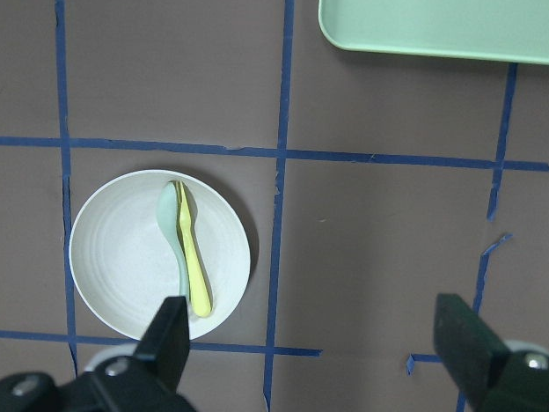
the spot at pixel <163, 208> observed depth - 0.453m
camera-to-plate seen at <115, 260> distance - 0.482m
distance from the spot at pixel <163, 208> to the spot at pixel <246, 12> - 0.225m
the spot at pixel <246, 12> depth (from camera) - 0.428m
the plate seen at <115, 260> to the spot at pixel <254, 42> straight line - 0.291m
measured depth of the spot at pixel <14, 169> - 0.467m
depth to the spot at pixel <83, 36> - 0.437m
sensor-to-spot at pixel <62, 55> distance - 0.442m
